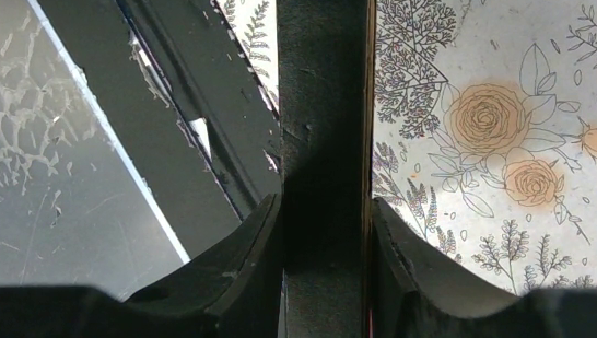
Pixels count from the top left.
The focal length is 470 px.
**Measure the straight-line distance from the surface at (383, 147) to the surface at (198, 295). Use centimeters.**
21.0 cm

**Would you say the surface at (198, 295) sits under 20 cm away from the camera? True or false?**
true

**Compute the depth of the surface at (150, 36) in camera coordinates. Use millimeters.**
303 mm

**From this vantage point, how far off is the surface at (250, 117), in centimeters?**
29.7 cm

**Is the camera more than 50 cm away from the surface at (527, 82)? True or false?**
false

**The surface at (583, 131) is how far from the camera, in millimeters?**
225 mm

